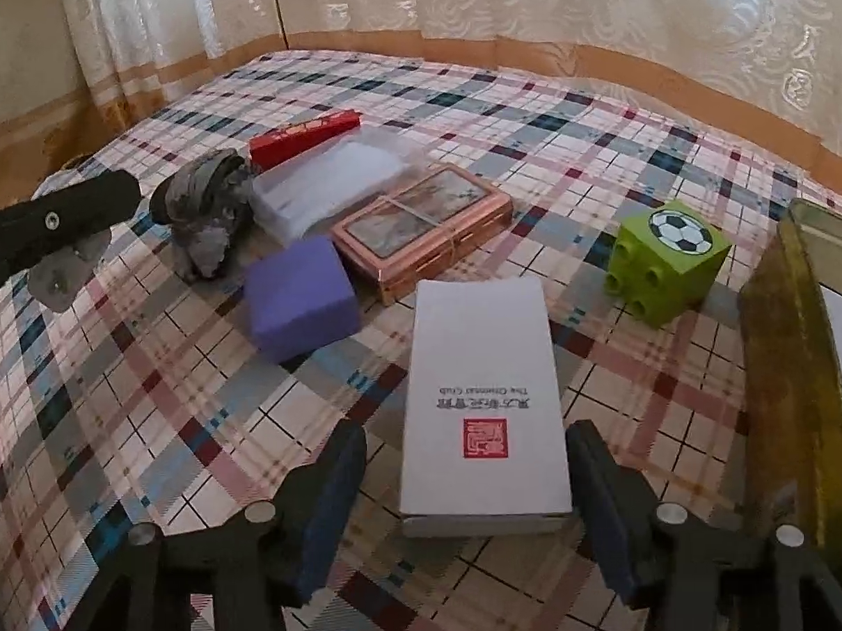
Prompt: Tell me how far it is between the white box @ (483, 427) and the red box @ (274, 147).
Response: 18.7 cm

Prompt: The white box @ (483, 427) width?
Response: 4.0 cm

